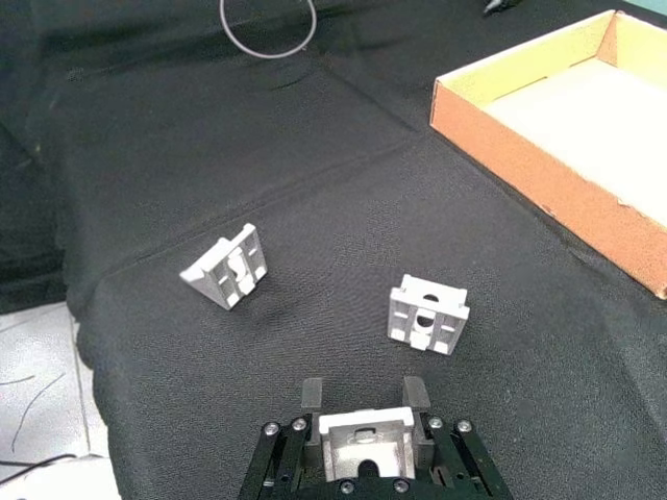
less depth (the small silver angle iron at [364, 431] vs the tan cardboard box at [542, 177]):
the small silver angle iron
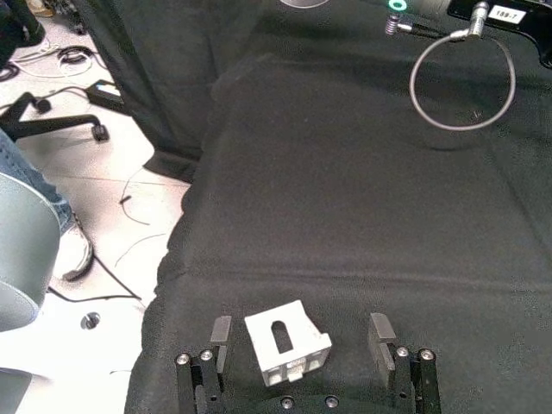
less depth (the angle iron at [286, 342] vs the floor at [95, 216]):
the angle iron
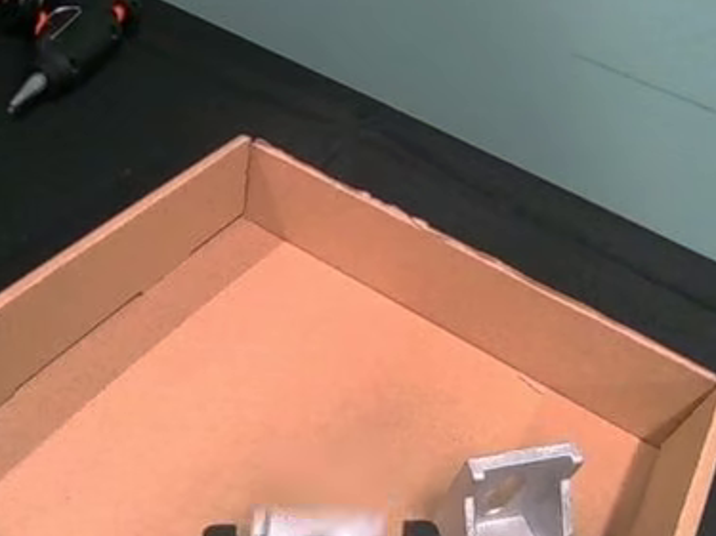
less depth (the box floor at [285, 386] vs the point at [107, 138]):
the box floor at [285, 386]
